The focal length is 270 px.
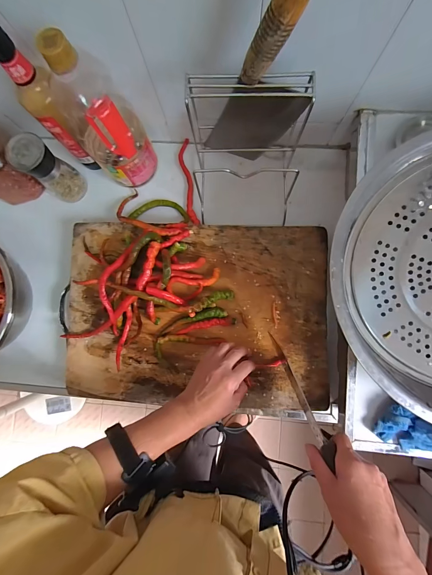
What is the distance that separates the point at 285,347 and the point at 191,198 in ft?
1.074

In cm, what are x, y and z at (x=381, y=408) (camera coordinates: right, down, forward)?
(23.7, 17.3, 39.1)

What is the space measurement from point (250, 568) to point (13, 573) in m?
0.219

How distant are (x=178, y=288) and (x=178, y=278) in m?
0.024

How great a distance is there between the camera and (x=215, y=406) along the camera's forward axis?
38.7 centimetres

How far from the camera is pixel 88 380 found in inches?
18.69

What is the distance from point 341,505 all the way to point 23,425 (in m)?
1.409

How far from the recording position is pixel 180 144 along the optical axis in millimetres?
543

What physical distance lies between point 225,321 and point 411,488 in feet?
4.393

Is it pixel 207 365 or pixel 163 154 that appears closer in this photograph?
pixel 207 365

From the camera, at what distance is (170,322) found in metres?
0.487

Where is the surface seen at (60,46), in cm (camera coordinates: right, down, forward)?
(-16.5, -25.7, 29.2)

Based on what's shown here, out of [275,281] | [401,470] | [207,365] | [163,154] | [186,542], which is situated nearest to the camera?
[186,542]

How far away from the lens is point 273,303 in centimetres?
47.1

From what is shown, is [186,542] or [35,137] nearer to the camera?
[186,542]

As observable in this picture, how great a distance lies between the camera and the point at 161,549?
263mm

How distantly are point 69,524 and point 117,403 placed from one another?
110.6cm

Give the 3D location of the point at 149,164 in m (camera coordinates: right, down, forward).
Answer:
(-0.122, -0.225, 0.502)

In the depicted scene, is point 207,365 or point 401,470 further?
point 401,470

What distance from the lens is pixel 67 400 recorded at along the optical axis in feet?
3.926

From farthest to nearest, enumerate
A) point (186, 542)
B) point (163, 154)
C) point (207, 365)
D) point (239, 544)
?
point (163, 154) → point (207, 365) → point (239, 544) → point (186, 542)

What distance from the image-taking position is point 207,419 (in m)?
0.386

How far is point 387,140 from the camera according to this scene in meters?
0.424
